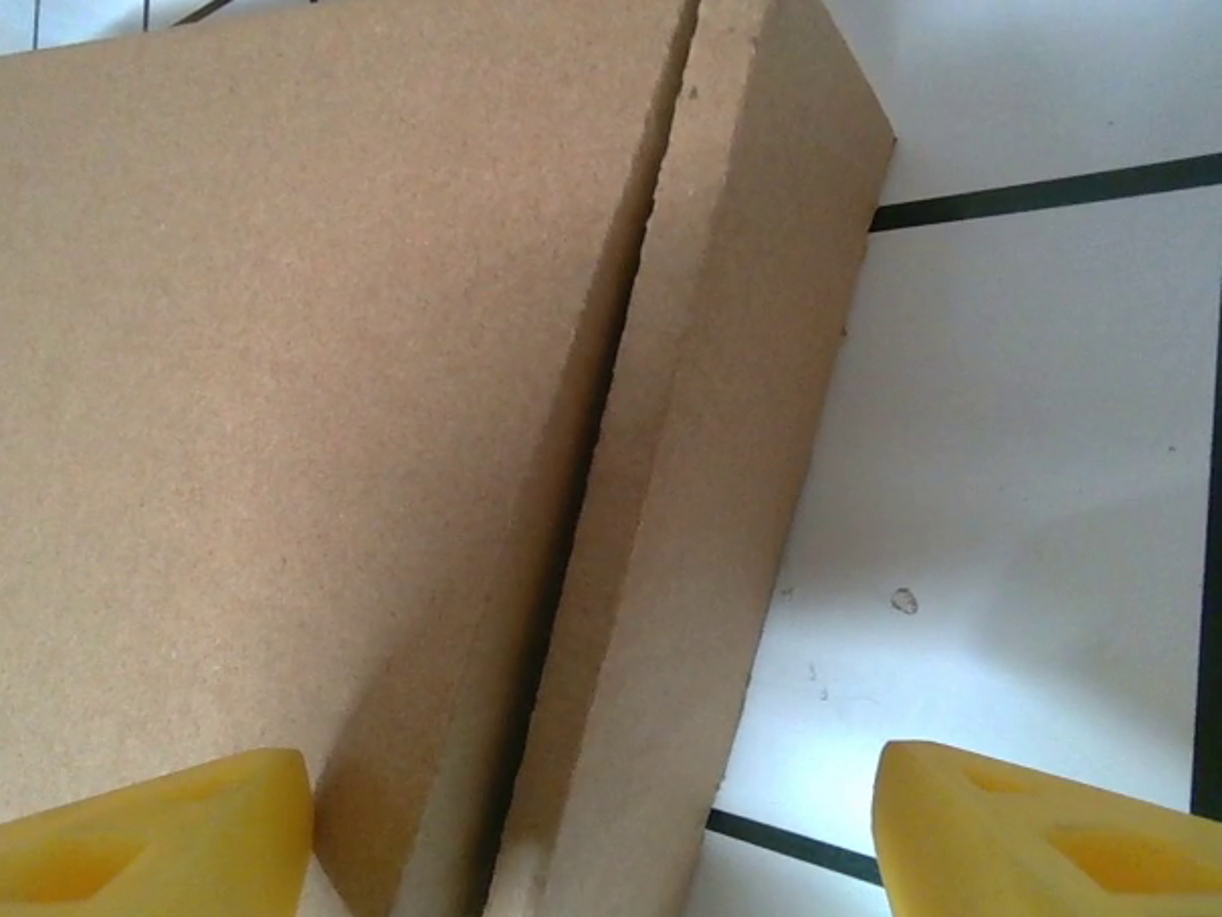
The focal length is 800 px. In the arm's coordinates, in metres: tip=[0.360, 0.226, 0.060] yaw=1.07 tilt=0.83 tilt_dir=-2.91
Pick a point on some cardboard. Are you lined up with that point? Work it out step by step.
Cardboard: pixel (780, 140)
Going straight down, the gripper lands at: (593, 787)
Gap right in the picture ≈ 0.024 m
Gap up in the picture ≈ 0.075 m
Picture right, in the arm's axes = (cos(yaw), sin(yaw)) = (cos(1.07), sin(1.07)) = (0.480, 0.877)
Picture up, in the arm's axes = (-sin(yaw), cos(yaw)) = (-0.877, 0.480)
Move = gap right × picture right + gap up × picture up = 0.024 × (0.480, 0.877) + 0.075 × (-0.877, 0.480) = (-0.054, 0.057) m
New position = tip + move = (0.360, 0.226) + (-0.054, 0.057) = (0.306, 0.283) m
Length of the move = √((-0.054)² + 0.057²) = 0.079 m
Lined up (within 0.02 m)? 0.079 ≥ 0.02, so no
